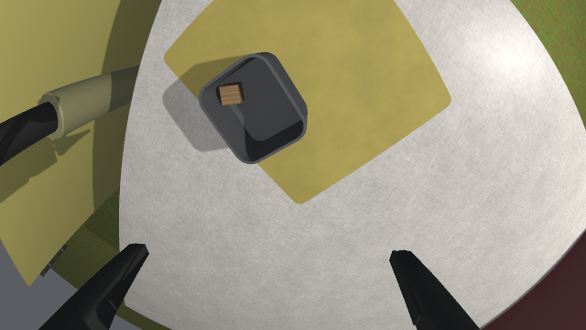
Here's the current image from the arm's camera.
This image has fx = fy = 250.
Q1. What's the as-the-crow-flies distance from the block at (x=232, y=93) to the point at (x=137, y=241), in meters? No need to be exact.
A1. Estimated: 0.38 m.

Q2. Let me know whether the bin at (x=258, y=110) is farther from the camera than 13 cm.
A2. yes

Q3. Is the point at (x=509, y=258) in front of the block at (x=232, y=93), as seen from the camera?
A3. no

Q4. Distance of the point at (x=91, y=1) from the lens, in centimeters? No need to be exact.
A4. Looks like 35 cm.

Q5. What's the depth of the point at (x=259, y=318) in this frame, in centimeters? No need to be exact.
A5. Close to 52 cm.

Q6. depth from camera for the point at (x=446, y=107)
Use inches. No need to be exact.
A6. About 11 in.

